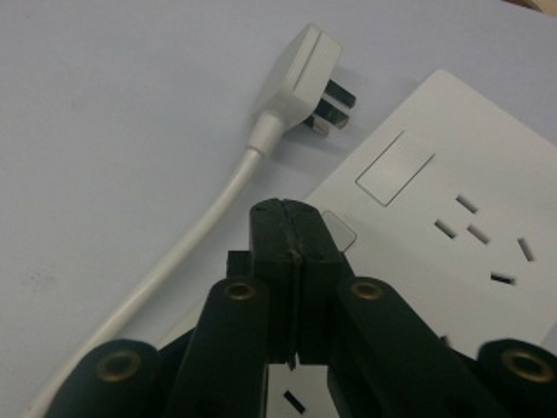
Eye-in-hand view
how about the spot at pixel column 437, row 93, is it farther than 10 inches from the camera
(yes/no)
no
depth of the spot at pixel column 42, row 192
Tell me briefly.
The depth is 6.1 inches.
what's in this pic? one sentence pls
A black gripper is over a pale surface with a white power strip and a white three-pronged plug on a cord that isn't plugged in.
Give me the depth of the white power strip at column 479, row 229. Tell me briefly.
5.2 inches from the camera.
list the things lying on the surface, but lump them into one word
Electricals
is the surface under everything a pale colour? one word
Yes
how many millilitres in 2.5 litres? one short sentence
2.5 litres is 2500 millilitres.
